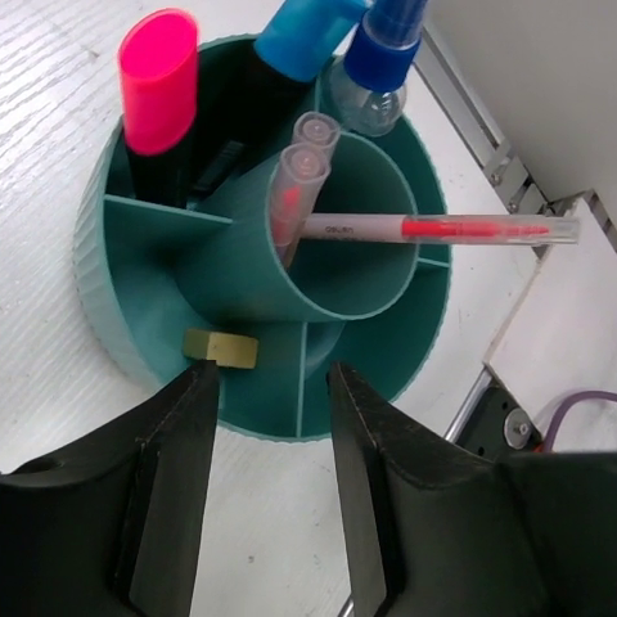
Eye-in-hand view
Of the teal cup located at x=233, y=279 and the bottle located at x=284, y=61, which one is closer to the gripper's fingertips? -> The teal cup.
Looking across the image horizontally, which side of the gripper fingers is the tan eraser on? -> Left.
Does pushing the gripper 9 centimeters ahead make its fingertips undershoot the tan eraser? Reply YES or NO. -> NO.
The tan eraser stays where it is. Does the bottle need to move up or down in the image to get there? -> Down.
